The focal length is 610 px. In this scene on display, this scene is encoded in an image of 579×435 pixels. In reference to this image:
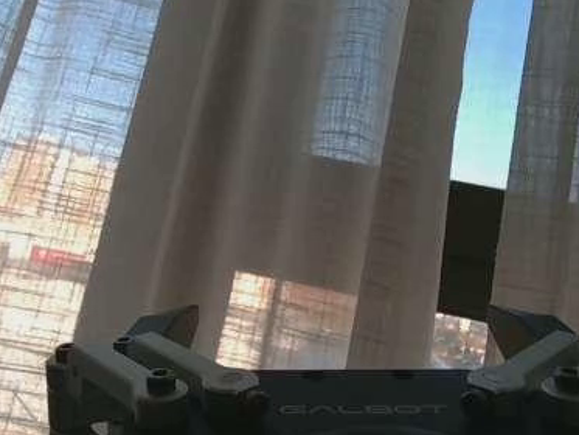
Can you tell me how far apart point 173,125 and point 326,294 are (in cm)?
103.0

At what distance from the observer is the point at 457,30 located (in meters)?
2.647

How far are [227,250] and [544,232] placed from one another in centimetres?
132.2

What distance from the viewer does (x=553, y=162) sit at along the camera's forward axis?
2.428 meters

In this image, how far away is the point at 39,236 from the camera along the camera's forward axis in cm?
279.6

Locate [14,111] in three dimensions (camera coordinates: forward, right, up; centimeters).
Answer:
(282.5, -126.1, 49.1)

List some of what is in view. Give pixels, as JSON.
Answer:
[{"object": "black window frame bar", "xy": [472, 250]}]

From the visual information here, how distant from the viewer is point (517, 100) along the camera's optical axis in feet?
8.492

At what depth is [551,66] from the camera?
2.494m

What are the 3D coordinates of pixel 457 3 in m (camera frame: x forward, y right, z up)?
(2.663, 0.754, 0.959)

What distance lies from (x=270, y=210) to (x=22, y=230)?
3.681 feet

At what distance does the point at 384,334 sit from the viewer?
8.396 ft

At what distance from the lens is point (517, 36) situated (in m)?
2.676

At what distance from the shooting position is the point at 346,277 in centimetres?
261.6

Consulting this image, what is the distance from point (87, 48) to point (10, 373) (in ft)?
4.911
